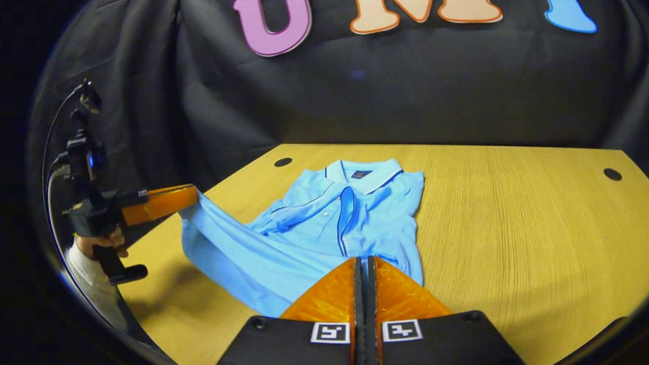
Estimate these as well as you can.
Quick sanity check: the spot at pixel column 284, row 40 more than 100 centimetres out from the camera?
Options: Yes | No
-> No
Which of the spot at pixel column 507, row 133 and the spot at pixel column 509, row 13 is the camera farther from?
Options: the spot at pixel column 509, row 13 | the spot at pixel column 507, row 133
-> the spot at pixel column 507, row 133
Okay, the spot at pixel column 236, row 299 versus the spot at pixel column 542, row 135: which one's closer to the camera?
Options: the spot at pixel column 236, row 299 | the spot at pixel column 542, row 135
-> the spot at pixel column 236, row 299
